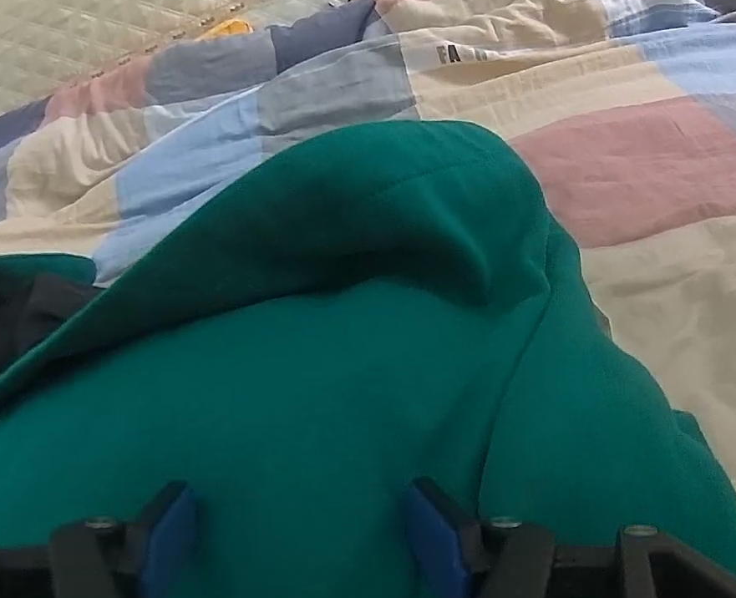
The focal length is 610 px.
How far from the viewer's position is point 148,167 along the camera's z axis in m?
0.644

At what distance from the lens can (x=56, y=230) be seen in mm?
622

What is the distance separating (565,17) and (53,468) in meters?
0.658

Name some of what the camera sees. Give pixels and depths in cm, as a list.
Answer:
- patchwork quilt (665,169): 39.5 cm
- folded green hoodie (289,402): 16.6 cm

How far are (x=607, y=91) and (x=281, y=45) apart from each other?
37.1 centimetres

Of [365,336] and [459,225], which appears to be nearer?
[365,336]

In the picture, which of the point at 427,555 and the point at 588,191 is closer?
the point at 427,555

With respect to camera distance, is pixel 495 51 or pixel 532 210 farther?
pixel 495 51

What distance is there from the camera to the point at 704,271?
0.985ft

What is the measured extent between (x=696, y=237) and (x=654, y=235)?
0.086 ft

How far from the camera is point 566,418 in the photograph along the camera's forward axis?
14.1 cm

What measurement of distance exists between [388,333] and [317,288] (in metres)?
0.039

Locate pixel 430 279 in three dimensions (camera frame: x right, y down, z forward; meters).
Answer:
(0.022, -0.007, 0.212)

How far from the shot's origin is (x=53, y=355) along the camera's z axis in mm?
185

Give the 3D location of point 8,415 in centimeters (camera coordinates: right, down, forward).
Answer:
(-11.9, 3.8, 17.9)

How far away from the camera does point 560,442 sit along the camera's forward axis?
0.136m

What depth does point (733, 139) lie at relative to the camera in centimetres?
40.5

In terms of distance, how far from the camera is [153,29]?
1.006 m
